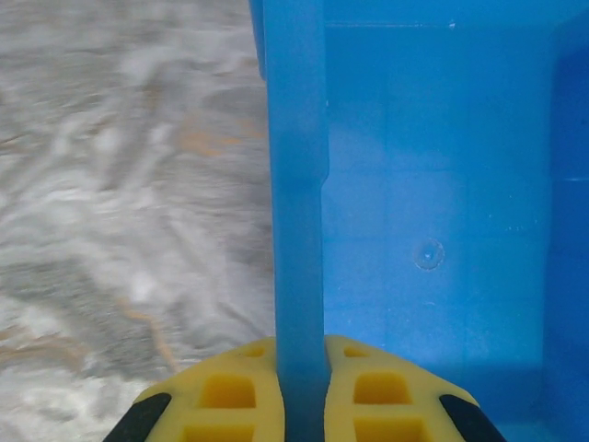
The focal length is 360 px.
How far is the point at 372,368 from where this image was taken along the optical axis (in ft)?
0.233

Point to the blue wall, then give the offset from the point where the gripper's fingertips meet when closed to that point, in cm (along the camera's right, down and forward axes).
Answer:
(300, 231), offset (-0.1, -3.3, -2.6)

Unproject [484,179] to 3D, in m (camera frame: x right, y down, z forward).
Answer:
(0.092, -0.021, 0.178)

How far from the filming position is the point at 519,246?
0.182m

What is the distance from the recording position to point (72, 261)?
0.575 ft

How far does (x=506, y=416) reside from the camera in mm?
190

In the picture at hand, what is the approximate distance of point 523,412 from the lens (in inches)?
7.49

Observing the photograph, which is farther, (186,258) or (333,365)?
(186,258)

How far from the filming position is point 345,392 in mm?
64

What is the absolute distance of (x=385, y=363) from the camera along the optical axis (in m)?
0.074

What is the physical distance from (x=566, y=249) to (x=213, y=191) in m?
0.175

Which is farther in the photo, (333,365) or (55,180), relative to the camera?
(55,180)

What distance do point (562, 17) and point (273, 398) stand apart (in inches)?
8.24

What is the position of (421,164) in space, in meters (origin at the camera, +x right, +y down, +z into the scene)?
(0.060, -0.028, 0.176)

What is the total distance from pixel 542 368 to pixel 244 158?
0.189 metres

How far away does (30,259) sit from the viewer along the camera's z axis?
0.174 m

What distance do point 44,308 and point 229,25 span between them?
165mm
